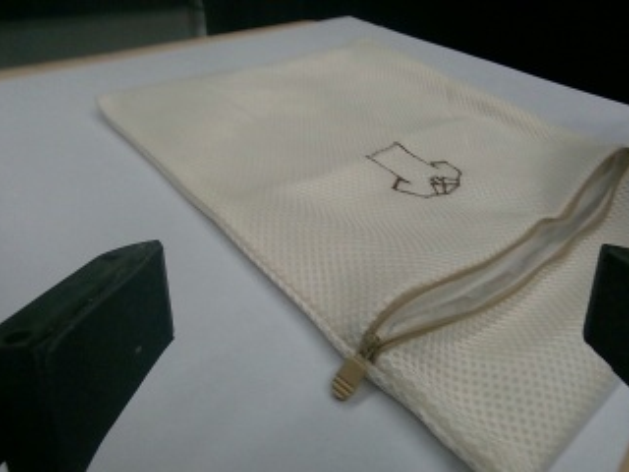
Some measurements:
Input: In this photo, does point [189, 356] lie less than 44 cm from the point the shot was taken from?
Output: yes
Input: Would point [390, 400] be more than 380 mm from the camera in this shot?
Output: no
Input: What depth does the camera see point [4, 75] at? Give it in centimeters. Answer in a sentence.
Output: Point [4, 75] appears at a camera distance of 37.5 cm.
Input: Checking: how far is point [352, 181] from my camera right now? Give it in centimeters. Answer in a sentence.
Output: The camera is separated from point [352, 181] by 27.4 cm.
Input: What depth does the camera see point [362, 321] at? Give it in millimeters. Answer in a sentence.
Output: The distance from the camera to point [362, 321] is 195 mm.
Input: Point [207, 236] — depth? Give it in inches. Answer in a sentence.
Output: The distance between the lens and point [207, 236] is 9.3 in.
